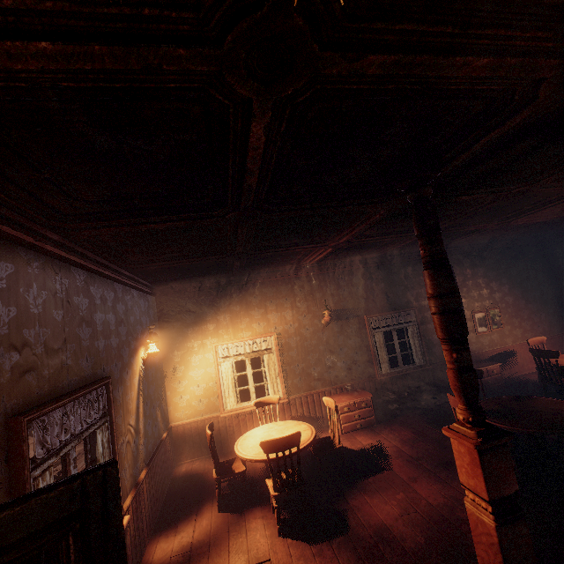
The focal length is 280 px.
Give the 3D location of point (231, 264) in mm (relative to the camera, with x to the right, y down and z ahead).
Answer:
(-973, -330, 5414)

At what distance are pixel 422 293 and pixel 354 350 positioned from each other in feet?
8.57

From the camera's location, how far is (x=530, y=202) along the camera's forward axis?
4.49m

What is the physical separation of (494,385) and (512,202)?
5.22m

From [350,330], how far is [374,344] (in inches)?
28.5

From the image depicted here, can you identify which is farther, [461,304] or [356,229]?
[356,229]

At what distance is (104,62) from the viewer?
113cm

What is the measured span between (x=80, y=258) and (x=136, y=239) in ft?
2.16

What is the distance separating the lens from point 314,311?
7.31 metres

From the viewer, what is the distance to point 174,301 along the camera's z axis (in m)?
6.70

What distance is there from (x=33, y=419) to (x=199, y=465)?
4.88 m

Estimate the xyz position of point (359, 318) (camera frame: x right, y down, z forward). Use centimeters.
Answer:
(206, 98, 752)

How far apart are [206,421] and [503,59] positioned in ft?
23.5

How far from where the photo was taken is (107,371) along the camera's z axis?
356 centimetres

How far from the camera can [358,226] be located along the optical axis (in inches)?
167

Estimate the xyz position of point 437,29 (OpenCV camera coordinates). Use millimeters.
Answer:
(679, -1102, 1230)

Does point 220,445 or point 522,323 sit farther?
point 522,323

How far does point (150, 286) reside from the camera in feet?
19.6

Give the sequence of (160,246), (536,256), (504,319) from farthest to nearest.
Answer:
(536,256)
(504,319)
(160,246)

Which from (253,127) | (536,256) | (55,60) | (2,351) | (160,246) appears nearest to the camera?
(55,60)

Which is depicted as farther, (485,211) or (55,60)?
(485,211)

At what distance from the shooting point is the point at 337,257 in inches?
261

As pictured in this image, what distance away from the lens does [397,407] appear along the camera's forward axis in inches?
288
